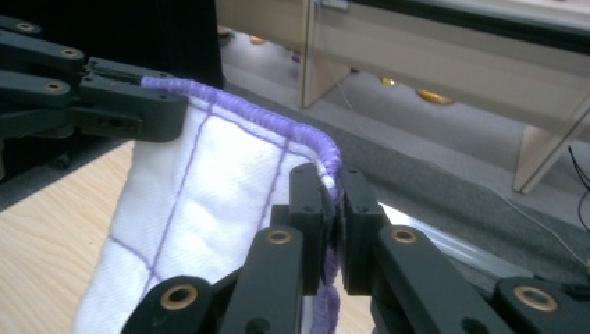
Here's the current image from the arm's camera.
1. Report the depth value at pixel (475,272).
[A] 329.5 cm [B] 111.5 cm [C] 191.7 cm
[B] 111.5 cm
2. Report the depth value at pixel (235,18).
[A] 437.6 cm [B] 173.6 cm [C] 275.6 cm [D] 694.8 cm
[B] 173.6 cm
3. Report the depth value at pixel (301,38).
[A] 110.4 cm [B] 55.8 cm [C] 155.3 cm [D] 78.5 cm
[C] 155.3 cm
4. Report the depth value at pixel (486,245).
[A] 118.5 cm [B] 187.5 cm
[A] 118.5 cm
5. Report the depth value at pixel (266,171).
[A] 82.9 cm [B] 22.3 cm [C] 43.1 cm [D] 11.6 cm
[D] 11.6 cm
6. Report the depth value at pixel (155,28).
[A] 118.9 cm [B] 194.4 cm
[A] 118.9 cm
